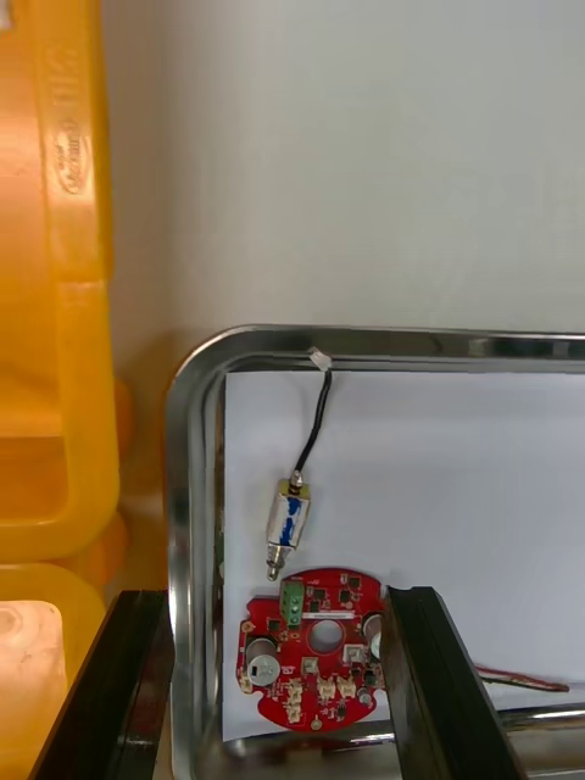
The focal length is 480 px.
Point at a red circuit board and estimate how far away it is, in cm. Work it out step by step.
Position in the image: (307, 689)
Edge pixels: (239, 650), (369, 649)
Size in pixels = √((369 − 239)² + (650 − 649)²) = 130 px
True size ≈ 6.9 cm
Distance = focal length × true size / size in pixels = 480 × 6.9 / 130 = 25.5 cm
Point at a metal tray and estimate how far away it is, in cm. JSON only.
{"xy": [194, 407], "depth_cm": 19.4}
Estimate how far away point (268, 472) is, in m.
0.23
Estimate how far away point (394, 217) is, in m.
0.21
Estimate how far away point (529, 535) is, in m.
0.26
